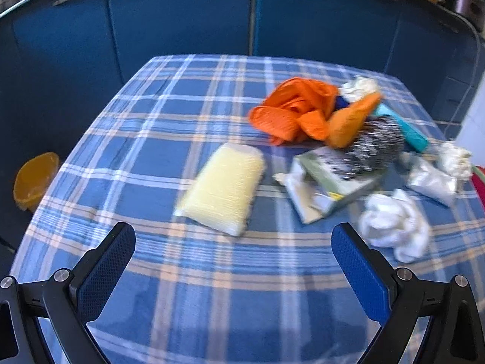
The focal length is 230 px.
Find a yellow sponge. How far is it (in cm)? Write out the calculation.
Position in the image: (224, 187)
Edges: (197, 174), (254, 196)
Apparent size = sqrt((254 - 197)^2 + (196 - 174)^2) = 61 px
Actual size ≈ 5.1 cm
Depth = focal length * actual size / apparent size = 230 * 5.1 / 61 = 19.2 cm
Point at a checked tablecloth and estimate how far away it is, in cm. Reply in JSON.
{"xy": [226, 307], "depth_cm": 13.4}
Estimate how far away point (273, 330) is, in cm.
12.1
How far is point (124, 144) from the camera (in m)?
0.245
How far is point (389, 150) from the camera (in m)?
0.164
